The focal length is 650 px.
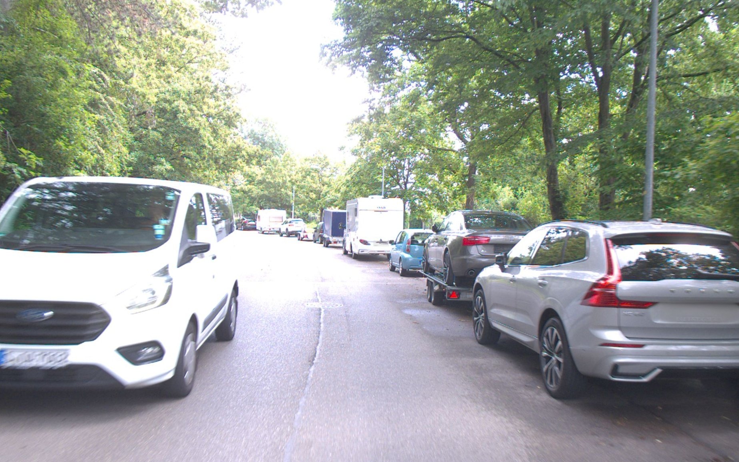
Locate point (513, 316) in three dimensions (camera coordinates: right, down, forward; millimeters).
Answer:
(1684, 954, 7554)

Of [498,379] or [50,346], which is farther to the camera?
[498,379]

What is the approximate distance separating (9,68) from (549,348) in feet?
46.6

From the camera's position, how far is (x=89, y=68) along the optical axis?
51.2ft

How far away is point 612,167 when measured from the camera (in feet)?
36.3

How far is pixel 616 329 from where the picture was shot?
5.43 m

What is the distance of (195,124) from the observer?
2276 cm

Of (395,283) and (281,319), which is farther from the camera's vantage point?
(395,283)

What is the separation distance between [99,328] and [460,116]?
37.3 ft

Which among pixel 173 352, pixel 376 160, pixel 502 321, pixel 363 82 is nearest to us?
pixel 173 352

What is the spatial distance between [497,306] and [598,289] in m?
2.84

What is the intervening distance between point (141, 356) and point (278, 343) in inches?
126

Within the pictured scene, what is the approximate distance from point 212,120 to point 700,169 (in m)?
20.8

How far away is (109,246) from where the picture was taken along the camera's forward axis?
602 centimetres

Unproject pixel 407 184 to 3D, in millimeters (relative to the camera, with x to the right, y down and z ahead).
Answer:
(2566, -2939, 43285)

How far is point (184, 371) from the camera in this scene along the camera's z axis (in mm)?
6232

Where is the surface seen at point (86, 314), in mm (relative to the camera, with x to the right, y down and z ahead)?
(-2410, 675, 5541)

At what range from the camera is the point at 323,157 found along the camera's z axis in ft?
206

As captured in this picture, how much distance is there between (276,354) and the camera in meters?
7.99

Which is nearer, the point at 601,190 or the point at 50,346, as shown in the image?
the point at 50,346

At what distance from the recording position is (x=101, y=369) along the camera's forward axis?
5.49m

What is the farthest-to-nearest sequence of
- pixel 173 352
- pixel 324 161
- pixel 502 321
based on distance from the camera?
1. pixel 324 161
2. pixel 502 321
3. pixel 173 352

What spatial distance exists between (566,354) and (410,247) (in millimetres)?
15340
